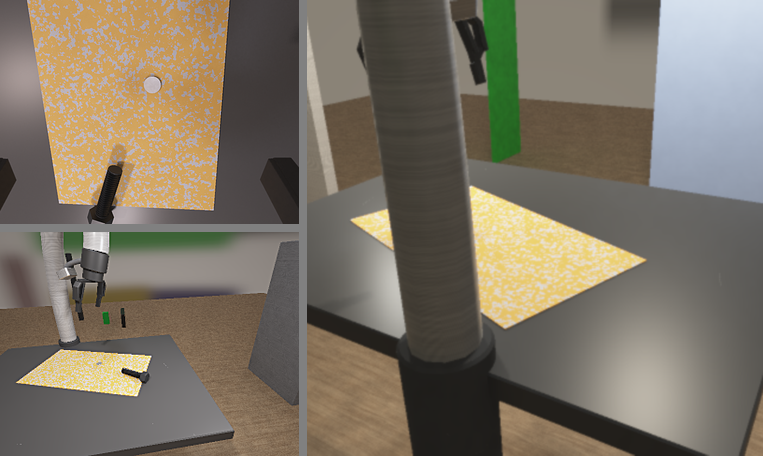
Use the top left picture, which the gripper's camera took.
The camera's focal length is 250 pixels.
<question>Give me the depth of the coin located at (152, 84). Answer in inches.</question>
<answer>Around 11.5 in.</answer>
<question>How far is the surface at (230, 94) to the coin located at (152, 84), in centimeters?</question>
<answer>Close to 9.2 cm.</answer>
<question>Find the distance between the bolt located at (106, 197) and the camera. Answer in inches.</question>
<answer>12.6 in, roughly.</answer>
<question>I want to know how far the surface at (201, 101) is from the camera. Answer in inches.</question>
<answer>The camera is 11.7 in from the surface at (201, 101).</answer>
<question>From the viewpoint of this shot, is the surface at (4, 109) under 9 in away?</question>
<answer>No</answer>
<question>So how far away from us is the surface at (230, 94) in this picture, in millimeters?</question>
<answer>292 mm.</answer>
